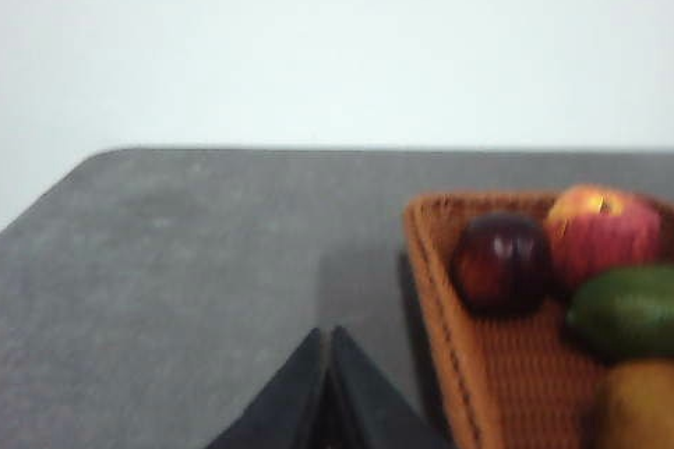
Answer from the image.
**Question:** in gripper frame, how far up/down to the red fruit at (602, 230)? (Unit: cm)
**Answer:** 8.5 cm down.

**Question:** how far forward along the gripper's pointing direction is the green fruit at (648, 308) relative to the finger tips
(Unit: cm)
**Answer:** 19.2 cm.

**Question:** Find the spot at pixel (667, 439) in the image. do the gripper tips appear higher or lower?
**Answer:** Higher.

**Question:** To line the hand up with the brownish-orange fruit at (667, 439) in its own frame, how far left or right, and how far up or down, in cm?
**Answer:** 13.4 cm right, 11.0 cm down.

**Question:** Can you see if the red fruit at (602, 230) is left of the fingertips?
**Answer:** Nope.

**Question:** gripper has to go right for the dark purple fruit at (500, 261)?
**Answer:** Yep.

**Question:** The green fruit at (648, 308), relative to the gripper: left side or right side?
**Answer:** Right.

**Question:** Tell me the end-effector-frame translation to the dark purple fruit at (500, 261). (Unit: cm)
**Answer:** 10.1 cm right, 10.0 cm down, 23.8 cm forward.

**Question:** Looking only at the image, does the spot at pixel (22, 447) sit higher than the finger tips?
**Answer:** Nope.

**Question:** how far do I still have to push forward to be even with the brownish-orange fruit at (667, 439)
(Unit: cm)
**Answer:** 9.9 cm.

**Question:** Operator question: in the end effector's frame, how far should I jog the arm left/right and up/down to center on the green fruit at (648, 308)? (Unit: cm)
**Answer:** 16.8 cm right, 10.5 cm down.

